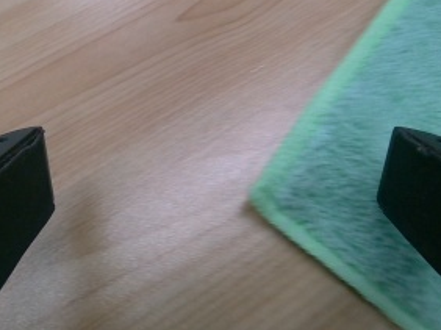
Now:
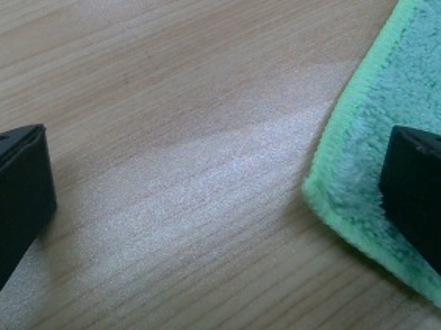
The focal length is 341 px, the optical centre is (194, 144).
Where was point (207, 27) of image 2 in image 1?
[108, 122]
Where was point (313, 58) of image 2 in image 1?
[215, 150]
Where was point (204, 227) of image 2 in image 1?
out of view
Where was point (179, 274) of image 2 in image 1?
out of view
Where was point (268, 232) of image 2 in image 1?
out of view
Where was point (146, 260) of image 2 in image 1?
out of view
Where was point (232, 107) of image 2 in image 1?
[127, 213]
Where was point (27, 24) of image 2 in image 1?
out of view
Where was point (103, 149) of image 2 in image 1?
out of view
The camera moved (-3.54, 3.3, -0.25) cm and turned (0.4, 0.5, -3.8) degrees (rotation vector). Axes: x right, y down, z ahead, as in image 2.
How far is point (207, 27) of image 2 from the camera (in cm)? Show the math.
Same point in image 1: (108, 122)
Lens distortion: small
With the camera's turn undone = (108, 122) rotated by (-0.4, -0.5, 3.8) degrees = (106, 119)
Disparity in x = 106 − 207 = -101 px
Pixels from centre = 106 − 194 = -88 px
Depth = (focal length × move right − pixels from centre × move ahead) / disparity = (341 × (-3.54) − (-88) × (-0.25)) / (-101) = (-1207.14 − 22) / (-101) = -1229.14 / (-101) = 12.2 cm
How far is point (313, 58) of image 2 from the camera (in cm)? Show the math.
Same point in image 1: (215, 150)
Lens distortion: small
With the camera's turn undone = (215, 150) rotated by (-0.4, -0.5, 3.8) degrees = (211, 154)
Disparity in x = 211 − 313 = -102 px
Pixels from centre = 211 − 194 = 17 px
Depth = (focal length × move right − pixels from centre × move ahead) / disparity = (341 × (-3.54) − 17 × (-0.25)) / (-102) = (-1207.14 − (-4.25)) / (-102) = -1202.89 / (-102) = 11.8 cm
